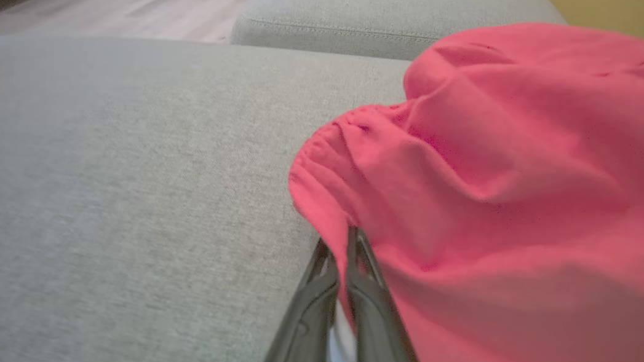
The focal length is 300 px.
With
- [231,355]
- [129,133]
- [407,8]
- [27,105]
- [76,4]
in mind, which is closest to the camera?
[231,355]

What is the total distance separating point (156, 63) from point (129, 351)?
0.236 metres

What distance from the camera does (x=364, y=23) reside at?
0.459 meters

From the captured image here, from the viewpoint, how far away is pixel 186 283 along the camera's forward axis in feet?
0.384

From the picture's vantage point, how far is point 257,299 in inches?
4.39

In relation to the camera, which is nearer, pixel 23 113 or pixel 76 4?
pixel 23 113

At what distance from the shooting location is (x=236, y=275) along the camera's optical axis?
0.118 meters

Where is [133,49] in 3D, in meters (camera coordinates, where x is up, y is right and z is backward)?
(0.118, -0.170, -0.292)

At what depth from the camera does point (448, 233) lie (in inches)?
3.86

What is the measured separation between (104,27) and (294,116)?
1665 millimetres

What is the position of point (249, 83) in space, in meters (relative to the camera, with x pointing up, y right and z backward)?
(0.071, -0.052, -0.234)

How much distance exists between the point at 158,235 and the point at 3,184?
0.334 feet

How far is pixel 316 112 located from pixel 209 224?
102 millimetres

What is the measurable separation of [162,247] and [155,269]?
0.010 m

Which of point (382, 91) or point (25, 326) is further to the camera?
point (382, 91)

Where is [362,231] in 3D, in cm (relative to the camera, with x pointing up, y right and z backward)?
(-1.7, 1.4, -9.9)

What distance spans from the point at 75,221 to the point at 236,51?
19.8 cm

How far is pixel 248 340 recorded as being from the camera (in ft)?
0.334

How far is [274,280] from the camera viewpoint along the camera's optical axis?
11.7cm

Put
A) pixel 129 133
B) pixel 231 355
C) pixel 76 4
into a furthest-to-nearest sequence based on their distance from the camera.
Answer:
pixel 76 4 > pixel 129 133 > pixel 231 355

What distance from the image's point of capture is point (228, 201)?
0.146m

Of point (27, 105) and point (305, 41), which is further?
point (305, 41)

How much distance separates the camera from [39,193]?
0.155 meters
